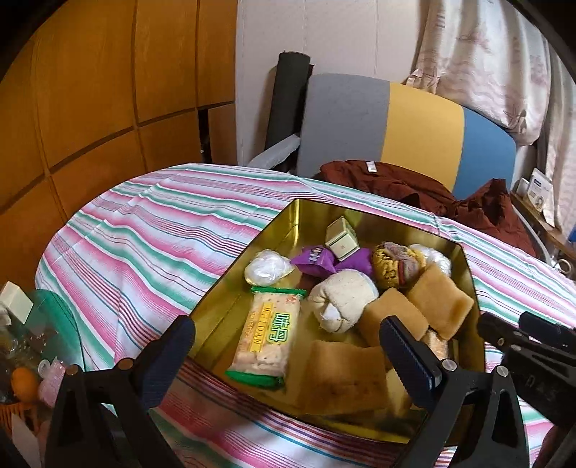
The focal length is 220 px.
Of the two, the point at 210,381 and the point at 215,71, the farther is the point at 215,71.
The point at 205,313 lies at a distance from the point at 172,296 of about 86 mm.
The point at 215,71 and the point at 286,361 are 1301 mm apart.
The point at 205,313 sits 195 mm from the camera.
Along the optical axis, the point at 262,304 is offset behind the point at 286,361 by 49 mm.
From the lens, the point at 172,296 is about 248 mm away.
From the point at 210,381 to the point at 262,304 it is 96 mm.
